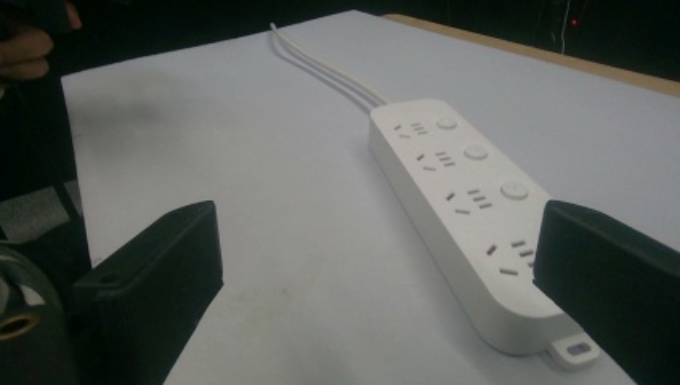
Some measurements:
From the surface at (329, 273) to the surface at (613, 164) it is 9.2 inches.
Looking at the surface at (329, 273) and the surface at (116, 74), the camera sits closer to the surface at (329, 273).
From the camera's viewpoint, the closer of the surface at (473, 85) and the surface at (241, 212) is the surface at (241, 212).
